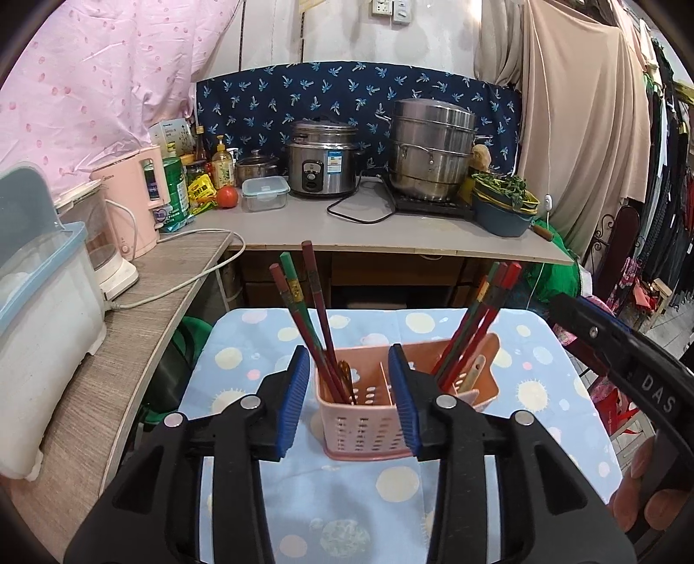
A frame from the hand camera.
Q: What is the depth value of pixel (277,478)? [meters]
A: I'd say 0.242 m.
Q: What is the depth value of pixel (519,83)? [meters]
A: I'd say 0.771 m.
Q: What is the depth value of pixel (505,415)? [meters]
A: I'd say 0.302 m.
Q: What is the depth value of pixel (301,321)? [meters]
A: I'd say 0.203 m.
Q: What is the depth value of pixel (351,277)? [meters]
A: I'd say 0.799 m.
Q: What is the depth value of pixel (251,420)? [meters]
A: I'd say 0.072 m.
